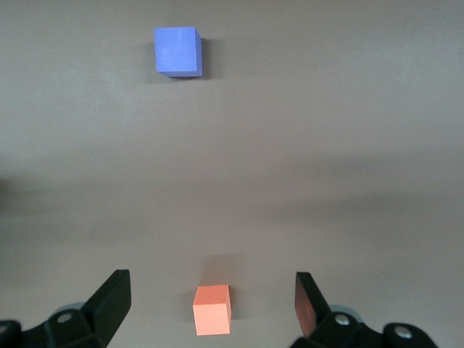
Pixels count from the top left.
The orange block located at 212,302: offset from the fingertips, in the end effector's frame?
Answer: left: 2.5 cm, down: 20.4 cm, forward: 31.0 cm
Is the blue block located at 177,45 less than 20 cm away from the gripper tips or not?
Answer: no
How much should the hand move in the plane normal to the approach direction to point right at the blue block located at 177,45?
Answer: left: 6.6 cm, up: 21.6 cm
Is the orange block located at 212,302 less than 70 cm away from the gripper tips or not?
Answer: yes
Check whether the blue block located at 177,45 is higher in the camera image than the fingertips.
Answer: yes
